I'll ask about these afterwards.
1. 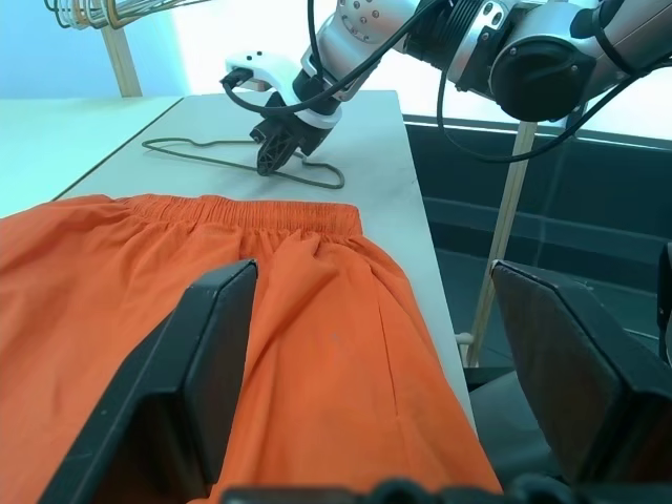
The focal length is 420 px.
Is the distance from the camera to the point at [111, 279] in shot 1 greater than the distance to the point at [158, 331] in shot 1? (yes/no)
Yes.

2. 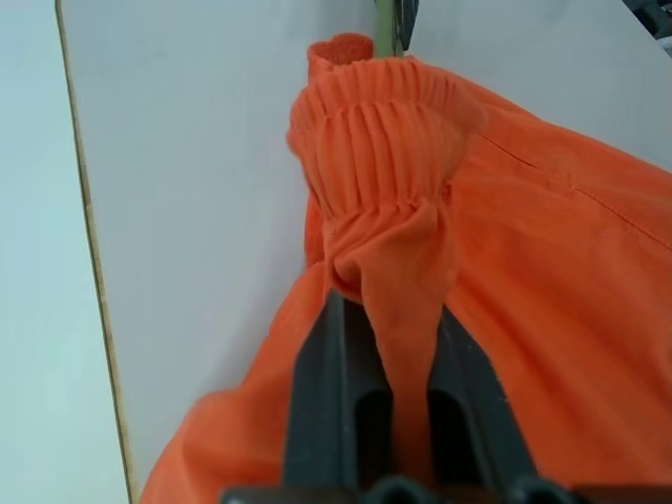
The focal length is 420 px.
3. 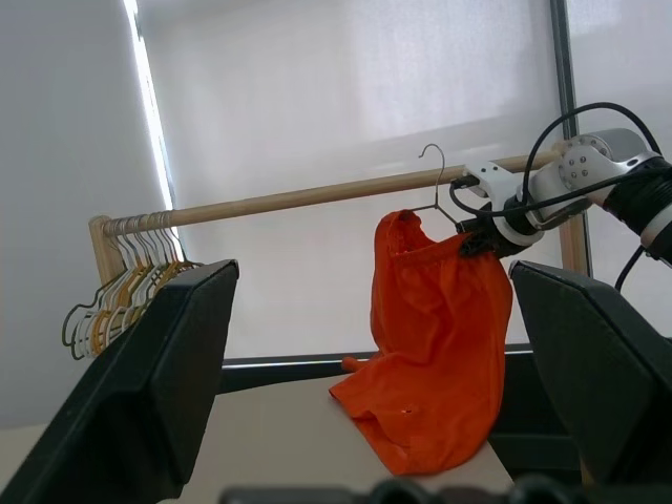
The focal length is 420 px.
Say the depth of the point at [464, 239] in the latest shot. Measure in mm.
About 490 mm.

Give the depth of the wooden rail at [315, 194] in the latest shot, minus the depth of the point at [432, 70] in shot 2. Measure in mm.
693 mm.

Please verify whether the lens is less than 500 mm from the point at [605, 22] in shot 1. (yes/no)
Yes.

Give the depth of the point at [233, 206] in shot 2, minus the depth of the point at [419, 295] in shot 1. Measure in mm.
-44 mm.

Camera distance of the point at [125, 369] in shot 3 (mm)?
About 62 mm.

